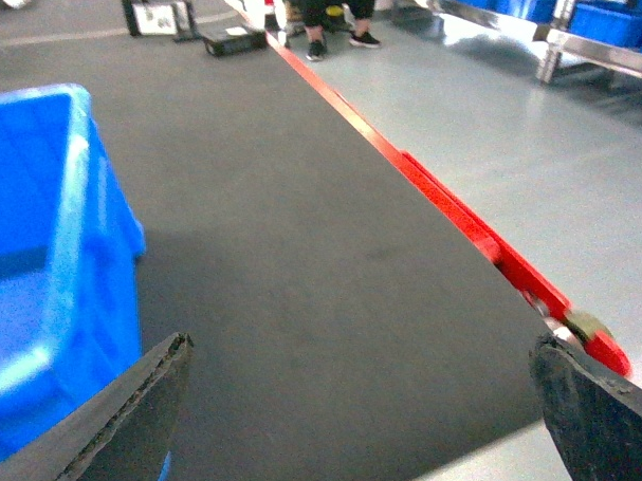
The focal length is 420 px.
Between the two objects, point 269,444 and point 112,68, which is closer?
point 269,444

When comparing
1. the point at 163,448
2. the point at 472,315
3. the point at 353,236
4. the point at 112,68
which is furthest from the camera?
the point at 112,68

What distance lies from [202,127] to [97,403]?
721 mm

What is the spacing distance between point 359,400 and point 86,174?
26.7cm

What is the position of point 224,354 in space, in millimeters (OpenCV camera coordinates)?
(-85, 102, 374)

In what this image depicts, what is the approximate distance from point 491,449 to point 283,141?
53.1cm

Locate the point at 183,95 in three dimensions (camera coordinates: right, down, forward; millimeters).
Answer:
(-276, -292, 857)

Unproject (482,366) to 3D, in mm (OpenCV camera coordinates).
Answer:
(140, 109, 361)

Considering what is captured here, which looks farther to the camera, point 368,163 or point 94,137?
point 368,163

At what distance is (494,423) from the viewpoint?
324 millimetres

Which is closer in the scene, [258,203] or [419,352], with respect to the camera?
[419,352]

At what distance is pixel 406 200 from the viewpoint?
548 millimetres

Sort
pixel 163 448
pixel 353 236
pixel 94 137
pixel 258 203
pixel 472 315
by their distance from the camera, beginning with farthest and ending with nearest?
1. pixel 258 203
2. pixel 353 236
3. pixel 472 315
4. pixel 94 137
5. pixel 163 448

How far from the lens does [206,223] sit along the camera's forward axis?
0.522m

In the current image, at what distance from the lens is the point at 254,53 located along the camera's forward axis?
104.0cm

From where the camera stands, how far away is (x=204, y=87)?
889mm

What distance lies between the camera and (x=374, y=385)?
0.349 m

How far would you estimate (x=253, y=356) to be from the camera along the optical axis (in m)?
0.372

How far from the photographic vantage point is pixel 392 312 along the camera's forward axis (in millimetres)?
407

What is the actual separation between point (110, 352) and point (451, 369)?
0.868 feet

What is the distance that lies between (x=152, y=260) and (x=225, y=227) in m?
0.093

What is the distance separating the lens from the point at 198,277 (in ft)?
1.474

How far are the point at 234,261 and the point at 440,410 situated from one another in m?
0.260
